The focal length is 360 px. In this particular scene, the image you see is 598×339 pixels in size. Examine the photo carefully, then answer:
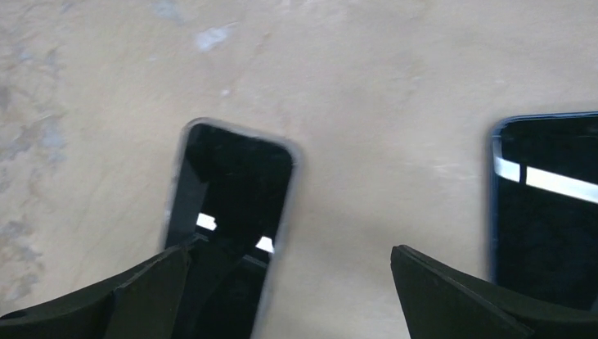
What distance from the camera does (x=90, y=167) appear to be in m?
0.239

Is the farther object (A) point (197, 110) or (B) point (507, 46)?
(A) point (197, 110)

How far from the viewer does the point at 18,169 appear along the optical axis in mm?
252

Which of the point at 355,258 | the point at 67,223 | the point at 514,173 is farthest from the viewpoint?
the point at 67,223

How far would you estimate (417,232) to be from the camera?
7.85 inches

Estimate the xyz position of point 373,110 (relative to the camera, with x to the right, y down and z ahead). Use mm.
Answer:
(42, -33, 201)

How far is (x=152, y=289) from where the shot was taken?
10.9 cm

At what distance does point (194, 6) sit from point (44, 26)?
113 mm

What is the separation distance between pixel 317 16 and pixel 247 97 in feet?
0.203

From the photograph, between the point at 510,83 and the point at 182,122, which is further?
the point at 182,122

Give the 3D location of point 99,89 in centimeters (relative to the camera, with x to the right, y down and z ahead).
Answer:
(-13.4, -5.3, 23.5)

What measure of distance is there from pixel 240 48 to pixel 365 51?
0.074 metres

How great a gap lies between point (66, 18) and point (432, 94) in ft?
0.793

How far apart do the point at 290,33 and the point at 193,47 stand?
62mm

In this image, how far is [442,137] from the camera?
195 mm

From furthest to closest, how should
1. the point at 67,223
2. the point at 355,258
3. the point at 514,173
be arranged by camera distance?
the point at 67,223 → the point at 355,258 → the point at 514,173

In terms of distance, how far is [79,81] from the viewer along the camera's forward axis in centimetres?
23.8

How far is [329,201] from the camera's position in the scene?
0.208m

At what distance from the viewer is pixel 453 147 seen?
0.636 feet

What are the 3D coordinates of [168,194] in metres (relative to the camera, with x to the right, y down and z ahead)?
(-0.084, 0.016, 0.228)

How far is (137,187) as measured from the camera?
23.3cm

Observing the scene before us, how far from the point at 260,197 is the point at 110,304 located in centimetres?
12.9

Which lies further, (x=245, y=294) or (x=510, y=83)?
(x=245, y=294)
